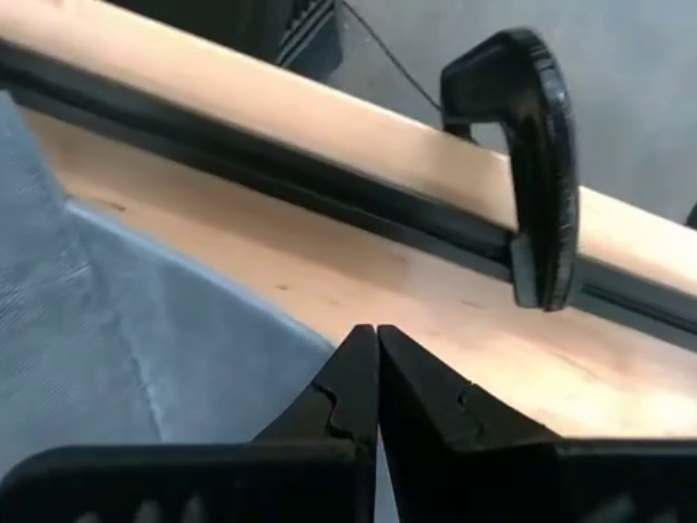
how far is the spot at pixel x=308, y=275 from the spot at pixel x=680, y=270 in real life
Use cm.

About 15.2 centimeters

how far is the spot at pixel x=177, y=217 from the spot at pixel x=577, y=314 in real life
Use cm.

About 18.3 centimeters

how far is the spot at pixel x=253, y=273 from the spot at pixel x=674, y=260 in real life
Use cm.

About 17.4 centimeters

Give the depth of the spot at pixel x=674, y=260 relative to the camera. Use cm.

About 19.3 centimeters

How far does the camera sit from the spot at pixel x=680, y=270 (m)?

About 0.193 meters

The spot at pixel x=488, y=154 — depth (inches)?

About 7.4 inches

